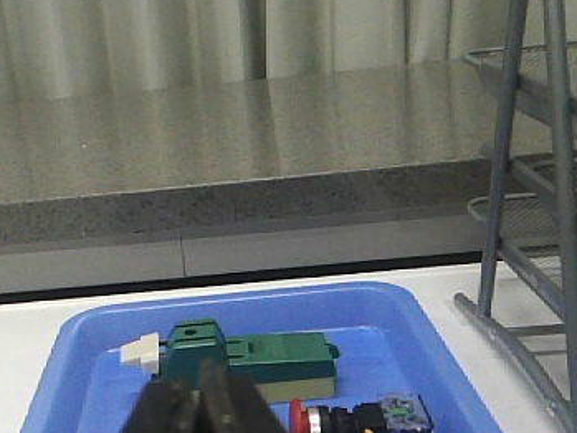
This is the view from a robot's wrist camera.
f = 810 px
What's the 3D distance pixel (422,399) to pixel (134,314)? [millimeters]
243 mm
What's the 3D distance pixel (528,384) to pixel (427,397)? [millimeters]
77 mm
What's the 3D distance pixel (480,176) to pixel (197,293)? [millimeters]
263 mm
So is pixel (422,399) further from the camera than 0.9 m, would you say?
nope
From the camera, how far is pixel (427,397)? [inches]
20.0 in
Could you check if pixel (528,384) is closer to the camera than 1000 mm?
yep
